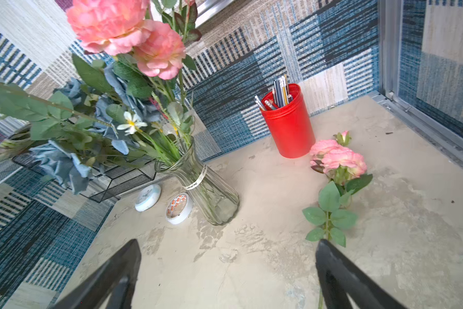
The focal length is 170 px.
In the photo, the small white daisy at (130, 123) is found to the left of the gripper.
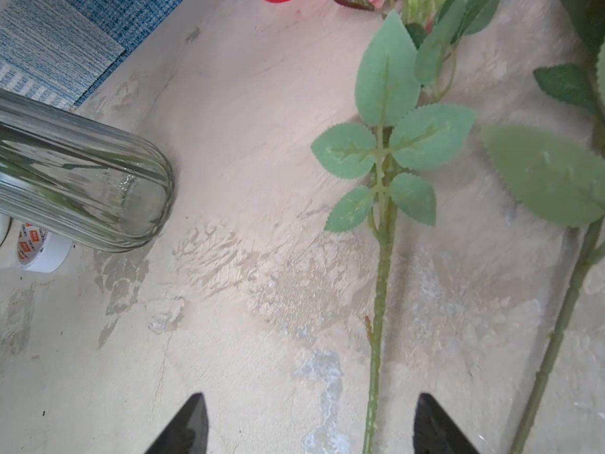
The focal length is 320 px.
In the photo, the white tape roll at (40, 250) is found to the left of the gripper.
